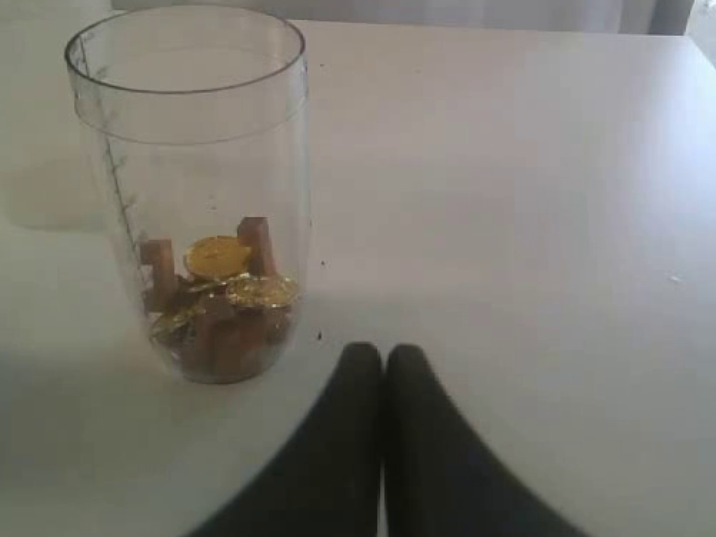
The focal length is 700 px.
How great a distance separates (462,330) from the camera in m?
0.370

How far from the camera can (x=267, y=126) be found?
0.256 meters

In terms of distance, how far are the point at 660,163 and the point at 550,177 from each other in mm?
87

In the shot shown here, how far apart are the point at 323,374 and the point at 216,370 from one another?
0.169 feet

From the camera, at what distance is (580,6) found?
0.777 meters

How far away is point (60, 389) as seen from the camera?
338 mm

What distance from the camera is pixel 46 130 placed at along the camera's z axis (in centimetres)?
40.4

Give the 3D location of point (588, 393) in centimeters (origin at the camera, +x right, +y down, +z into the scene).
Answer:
(11.0, 5.9, 33.9)

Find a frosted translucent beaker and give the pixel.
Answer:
[6, 87]

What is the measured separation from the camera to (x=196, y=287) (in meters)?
0.292

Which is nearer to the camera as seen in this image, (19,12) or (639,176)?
(19,12)

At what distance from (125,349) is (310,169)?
0.639ft

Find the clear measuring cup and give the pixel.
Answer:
(192, 189)

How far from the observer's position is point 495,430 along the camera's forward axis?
1.054ft

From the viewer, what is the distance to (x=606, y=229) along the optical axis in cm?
44.4

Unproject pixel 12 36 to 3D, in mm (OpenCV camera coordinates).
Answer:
(-178, -120, 365)

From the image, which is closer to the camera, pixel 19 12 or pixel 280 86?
pixel 280 86

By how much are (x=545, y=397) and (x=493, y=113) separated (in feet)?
0.981
